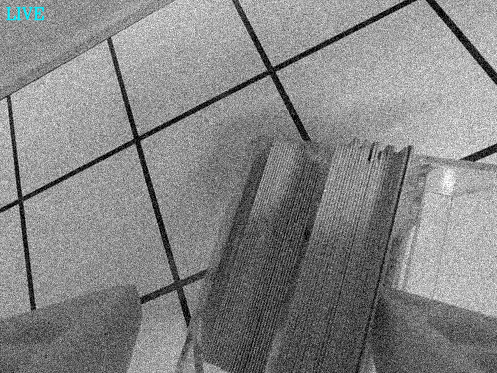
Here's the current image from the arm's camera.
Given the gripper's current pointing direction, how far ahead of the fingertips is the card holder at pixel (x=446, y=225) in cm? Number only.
5.5
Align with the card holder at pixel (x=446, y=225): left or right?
right
